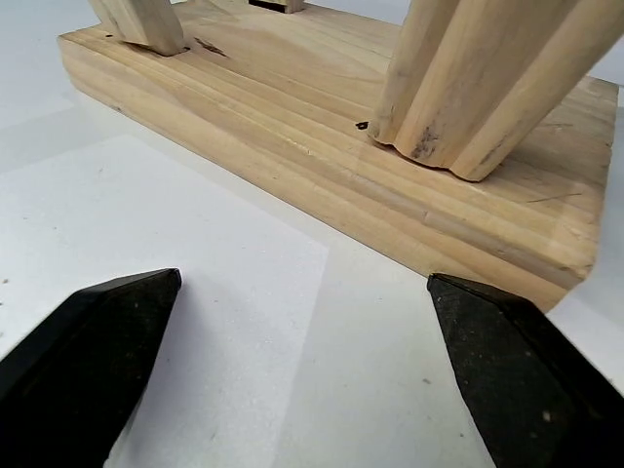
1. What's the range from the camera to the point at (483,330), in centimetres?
6.9
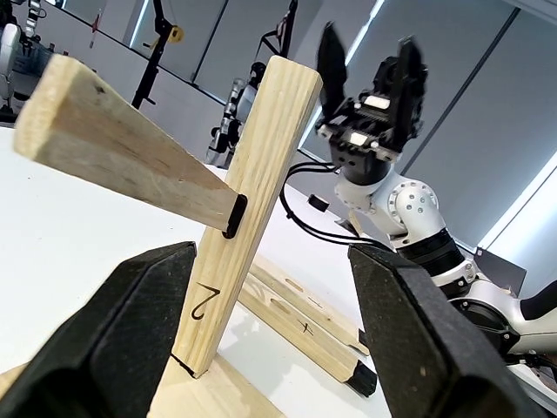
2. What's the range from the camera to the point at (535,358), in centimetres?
28.4
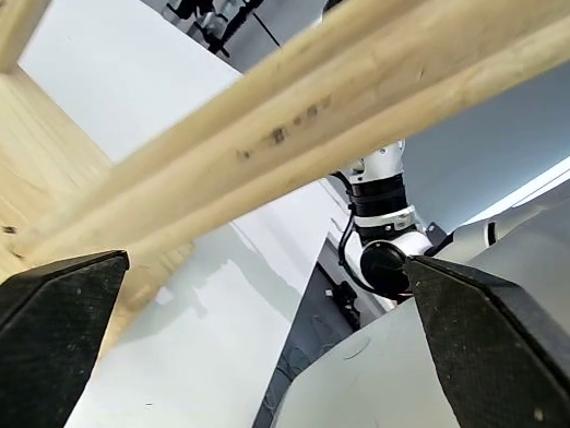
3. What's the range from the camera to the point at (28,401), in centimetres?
5.7
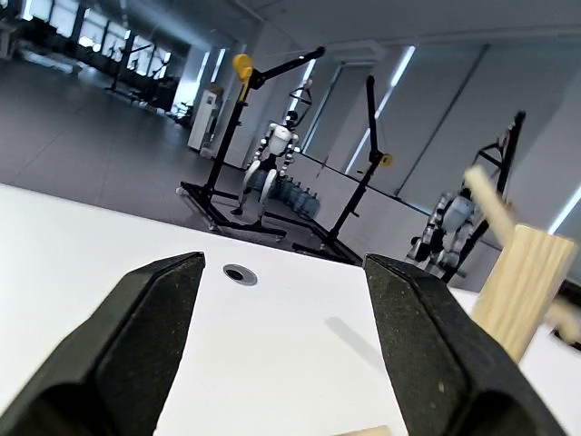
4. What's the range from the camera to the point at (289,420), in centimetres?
24.4
